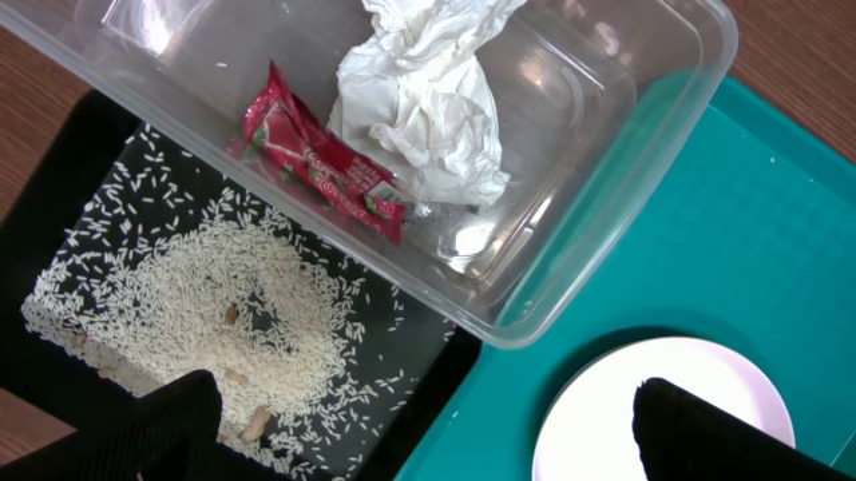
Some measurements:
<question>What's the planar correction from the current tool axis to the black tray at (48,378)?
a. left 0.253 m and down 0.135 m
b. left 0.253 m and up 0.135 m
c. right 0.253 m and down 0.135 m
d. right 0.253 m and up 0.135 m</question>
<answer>a.</answer>
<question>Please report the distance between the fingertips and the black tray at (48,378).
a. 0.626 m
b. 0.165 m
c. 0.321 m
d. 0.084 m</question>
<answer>c.</answer>
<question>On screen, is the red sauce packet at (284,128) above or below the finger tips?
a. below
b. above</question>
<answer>b.</answer>
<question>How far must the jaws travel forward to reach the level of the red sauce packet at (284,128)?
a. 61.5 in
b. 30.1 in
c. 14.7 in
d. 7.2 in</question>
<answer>d.</answer>
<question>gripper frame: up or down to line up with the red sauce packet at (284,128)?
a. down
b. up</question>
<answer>b.</answer>
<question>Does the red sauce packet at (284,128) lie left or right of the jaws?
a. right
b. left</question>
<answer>b.</answer>
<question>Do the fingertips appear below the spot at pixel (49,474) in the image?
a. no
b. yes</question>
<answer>a.</answer>
